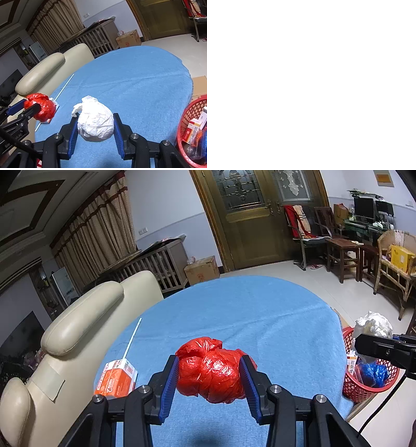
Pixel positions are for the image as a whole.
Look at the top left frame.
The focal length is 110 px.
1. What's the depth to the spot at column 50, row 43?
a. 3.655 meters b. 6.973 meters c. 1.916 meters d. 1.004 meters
a
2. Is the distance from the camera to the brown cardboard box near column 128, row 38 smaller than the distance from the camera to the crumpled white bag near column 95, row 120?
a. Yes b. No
b
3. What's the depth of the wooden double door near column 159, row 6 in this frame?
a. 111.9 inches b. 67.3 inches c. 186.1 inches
b
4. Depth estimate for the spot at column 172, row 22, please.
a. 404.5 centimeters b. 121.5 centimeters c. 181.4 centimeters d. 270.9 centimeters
c
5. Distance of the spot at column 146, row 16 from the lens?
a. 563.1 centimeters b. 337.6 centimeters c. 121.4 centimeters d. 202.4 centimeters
d
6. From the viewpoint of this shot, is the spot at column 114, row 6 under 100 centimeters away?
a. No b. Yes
a
